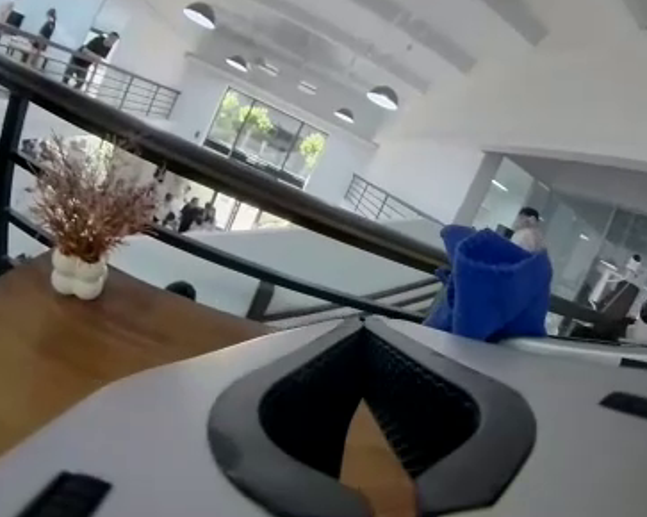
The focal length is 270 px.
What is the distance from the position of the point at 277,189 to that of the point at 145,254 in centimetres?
200.8

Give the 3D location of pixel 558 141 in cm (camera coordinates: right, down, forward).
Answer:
(227.1, -100.9, 185.1)

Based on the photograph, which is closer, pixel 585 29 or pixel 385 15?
pixel 585 29

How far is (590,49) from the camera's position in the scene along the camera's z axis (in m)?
1.392

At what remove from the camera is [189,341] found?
46.9 cm

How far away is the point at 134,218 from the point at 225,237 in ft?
6.169

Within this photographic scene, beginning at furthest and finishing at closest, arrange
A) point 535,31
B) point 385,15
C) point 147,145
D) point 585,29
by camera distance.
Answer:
point 385,15 → point 535,31 → point 585,29 → point 147,145

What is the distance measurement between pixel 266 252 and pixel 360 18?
3896mm

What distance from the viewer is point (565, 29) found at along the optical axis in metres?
1.482

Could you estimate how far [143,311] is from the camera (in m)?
0.468

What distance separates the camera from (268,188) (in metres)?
0.572

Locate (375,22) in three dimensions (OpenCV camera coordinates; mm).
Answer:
(725, -3594, 3060)

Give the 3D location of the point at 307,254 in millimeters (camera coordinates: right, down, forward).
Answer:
(-136, -35, 2315)

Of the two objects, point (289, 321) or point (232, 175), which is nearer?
point (232, 175)

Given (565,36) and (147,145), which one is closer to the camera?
(147,145)

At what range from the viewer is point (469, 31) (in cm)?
240.2

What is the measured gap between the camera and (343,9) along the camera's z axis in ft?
10.090

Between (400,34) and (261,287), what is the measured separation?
13.555 feet

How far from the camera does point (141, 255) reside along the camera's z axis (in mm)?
2050

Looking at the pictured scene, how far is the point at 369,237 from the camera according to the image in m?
0.647

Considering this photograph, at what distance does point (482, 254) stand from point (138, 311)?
0.540m

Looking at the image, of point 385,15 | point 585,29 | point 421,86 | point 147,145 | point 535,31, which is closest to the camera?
point 147,145

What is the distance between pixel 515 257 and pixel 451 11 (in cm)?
395.4
